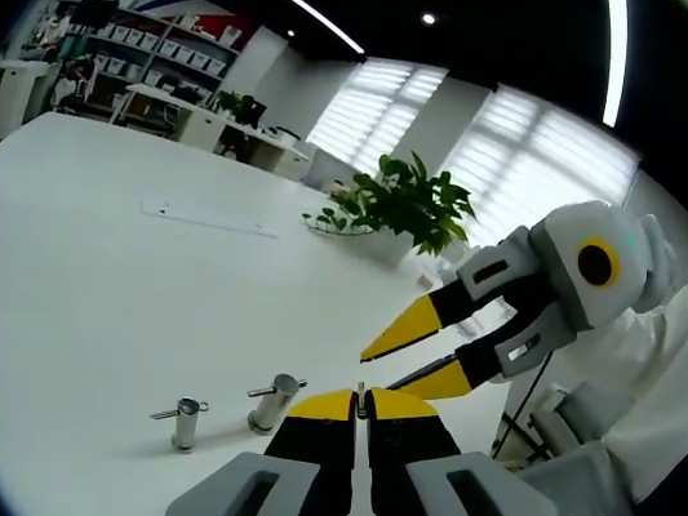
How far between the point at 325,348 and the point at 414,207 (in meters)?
0.53

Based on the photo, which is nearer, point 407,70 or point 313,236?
point 313,236

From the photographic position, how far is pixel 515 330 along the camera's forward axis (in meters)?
0.13

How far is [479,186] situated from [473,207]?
221 millimetres

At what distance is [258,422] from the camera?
0.620 feet

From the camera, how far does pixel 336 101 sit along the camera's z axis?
12.571ft

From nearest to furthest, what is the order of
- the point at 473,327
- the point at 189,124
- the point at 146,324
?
the point at 146,324 < the point at 473,327 < the point at 189,124

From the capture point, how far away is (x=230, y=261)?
39.6cm

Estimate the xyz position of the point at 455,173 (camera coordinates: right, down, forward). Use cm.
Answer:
(109.4, -85.5, 247.2)

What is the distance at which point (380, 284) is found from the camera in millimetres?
684

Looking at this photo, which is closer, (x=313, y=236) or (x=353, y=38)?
(x=313, y=236)

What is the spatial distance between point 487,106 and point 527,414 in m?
3.08

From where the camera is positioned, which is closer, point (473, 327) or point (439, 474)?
point (439, 474)

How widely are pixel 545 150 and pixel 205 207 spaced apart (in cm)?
275.1

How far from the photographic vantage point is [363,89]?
3515mm

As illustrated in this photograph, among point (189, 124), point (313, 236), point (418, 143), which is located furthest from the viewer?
point (418, 143)

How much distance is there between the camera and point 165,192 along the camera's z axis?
451 mm

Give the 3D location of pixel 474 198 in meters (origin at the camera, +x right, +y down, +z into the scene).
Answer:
(1.219, -0.579, 2.323)

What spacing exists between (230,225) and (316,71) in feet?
16.95

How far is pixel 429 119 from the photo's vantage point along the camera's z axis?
8.828 ft

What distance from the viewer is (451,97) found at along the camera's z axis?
2.56m

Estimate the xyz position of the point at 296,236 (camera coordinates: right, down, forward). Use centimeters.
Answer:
(-11.4, -5.1, 64.3)

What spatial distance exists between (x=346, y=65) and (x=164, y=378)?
502.7 centimetres
